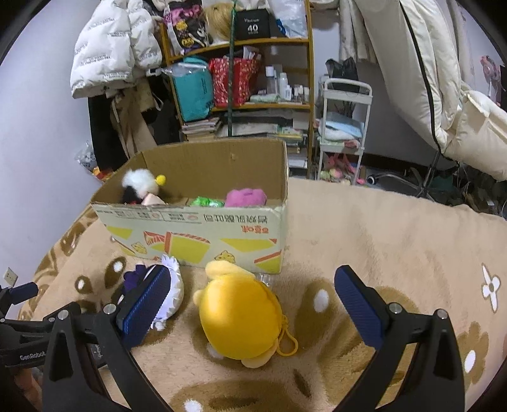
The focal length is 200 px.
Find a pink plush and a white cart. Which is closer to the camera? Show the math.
Pink plush: at (246, 197), depth ≈ 27.2 cm
White cart: at (344, 120), depth ≈ 75.4 cm
Depths: 27.2 < 75.4
Closer to the camera: pink plush
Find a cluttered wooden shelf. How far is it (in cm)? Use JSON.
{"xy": [241, 76], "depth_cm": 73.0}
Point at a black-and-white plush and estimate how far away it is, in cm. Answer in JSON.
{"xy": [139, 184], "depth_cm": 24.8}
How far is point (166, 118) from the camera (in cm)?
98.0
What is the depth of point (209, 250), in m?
0.209
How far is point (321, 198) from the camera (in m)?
0.334
